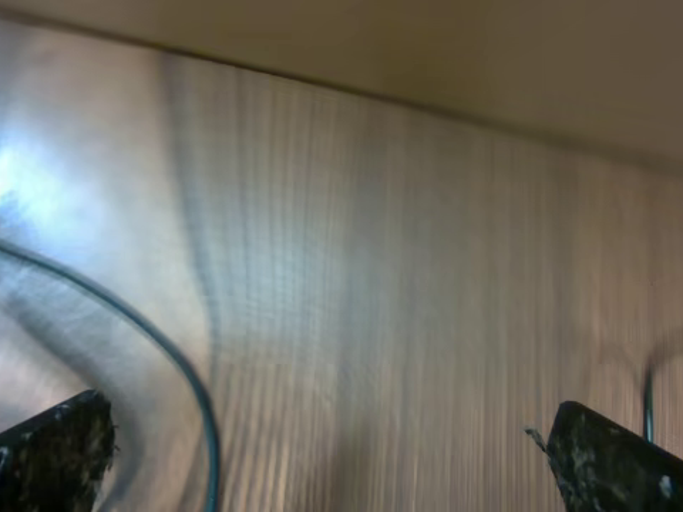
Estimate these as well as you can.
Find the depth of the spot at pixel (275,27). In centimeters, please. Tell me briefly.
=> Estimated at 19.1 cm.
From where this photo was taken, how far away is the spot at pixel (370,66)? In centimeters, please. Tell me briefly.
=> The depth is 20.8 cm.
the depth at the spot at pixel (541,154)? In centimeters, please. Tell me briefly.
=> It's roughly 25.0 cm from the lens.
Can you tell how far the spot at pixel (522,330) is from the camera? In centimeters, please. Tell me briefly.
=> Roughly 23.0 cm.
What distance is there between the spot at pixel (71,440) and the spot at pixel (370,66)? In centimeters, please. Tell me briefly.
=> Approximately 18.4 cm.
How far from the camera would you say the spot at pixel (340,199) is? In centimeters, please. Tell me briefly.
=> It's roughly 21.9 cm from the lens.
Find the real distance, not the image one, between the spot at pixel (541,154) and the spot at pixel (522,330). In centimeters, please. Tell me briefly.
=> They're about 9.6 cm apart.
